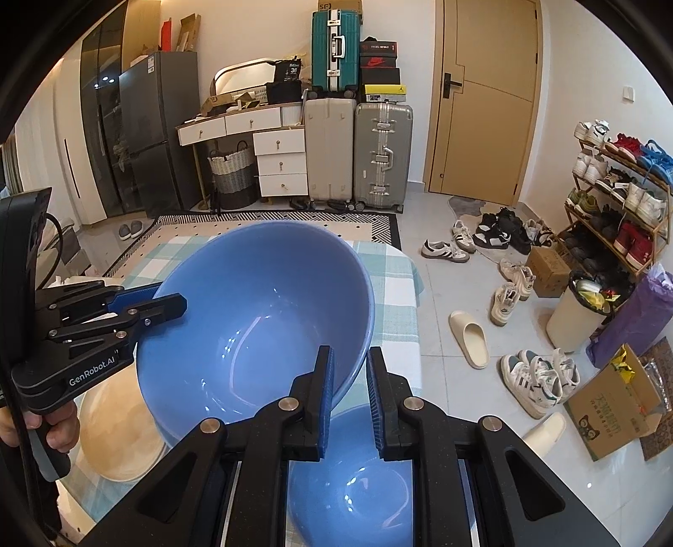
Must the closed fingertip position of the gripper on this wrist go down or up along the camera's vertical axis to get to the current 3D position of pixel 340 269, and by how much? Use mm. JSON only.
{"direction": "up", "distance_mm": 52}

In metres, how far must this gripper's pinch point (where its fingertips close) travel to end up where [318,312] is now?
0.079

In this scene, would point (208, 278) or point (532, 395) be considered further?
point (532, 395)

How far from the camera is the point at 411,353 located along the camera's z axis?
39.1 centimetres

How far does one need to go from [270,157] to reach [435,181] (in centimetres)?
145.2

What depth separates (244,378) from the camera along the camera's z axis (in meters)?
0.185

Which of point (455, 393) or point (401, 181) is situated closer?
point (455, 393)

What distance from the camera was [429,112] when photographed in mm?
1679

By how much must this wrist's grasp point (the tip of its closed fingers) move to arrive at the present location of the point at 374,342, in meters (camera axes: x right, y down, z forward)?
(0.039, 0.047, 0.279)

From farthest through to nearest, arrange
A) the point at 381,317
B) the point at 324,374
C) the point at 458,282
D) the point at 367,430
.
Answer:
the point at 458,282 → the point at 381,317 → the point at 367,430 → the point at 324,374

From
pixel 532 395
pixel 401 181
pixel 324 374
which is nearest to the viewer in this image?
pixel 324 374

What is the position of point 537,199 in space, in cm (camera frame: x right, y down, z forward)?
(175.4, -85.4, 181.4)

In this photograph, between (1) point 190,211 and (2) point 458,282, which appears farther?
(1) point 190,211

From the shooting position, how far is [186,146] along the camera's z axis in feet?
5.254

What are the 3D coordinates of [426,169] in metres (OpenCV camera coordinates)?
(0.689, -1.085, 2.056)

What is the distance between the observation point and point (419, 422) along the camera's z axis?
6.7 cm

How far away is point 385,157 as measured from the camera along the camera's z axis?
5.018 ft

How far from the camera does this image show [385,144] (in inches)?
57.76

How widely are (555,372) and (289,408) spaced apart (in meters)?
0.999

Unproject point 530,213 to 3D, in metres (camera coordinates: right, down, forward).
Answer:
(1.710, -0.726, 1.912)

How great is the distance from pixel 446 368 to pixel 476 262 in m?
0.779

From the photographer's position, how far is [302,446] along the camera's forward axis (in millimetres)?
62

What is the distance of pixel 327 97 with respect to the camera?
1339 millimetres

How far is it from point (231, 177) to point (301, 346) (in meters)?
1.981

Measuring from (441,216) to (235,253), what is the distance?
1.863 meters

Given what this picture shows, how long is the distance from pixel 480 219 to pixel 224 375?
2.070 meters

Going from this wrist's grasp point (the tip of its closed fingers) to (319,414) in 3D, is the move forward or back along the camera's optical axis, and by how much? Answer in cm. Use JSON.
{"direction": "back", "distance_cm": 5.7}
